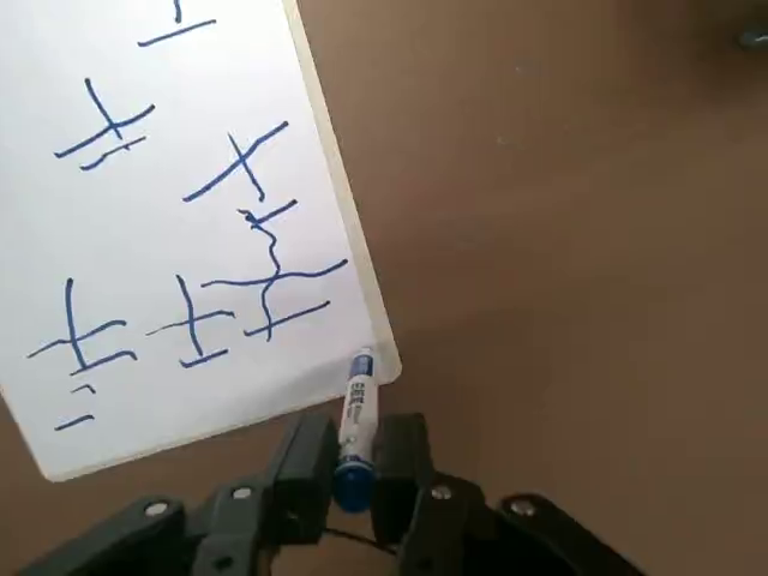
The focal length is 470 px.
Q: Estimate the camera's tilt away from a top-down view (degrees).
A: about 12 degrees
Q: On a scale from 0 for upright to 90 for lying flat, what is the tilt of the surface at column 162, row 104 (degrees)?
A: about 90 degrees
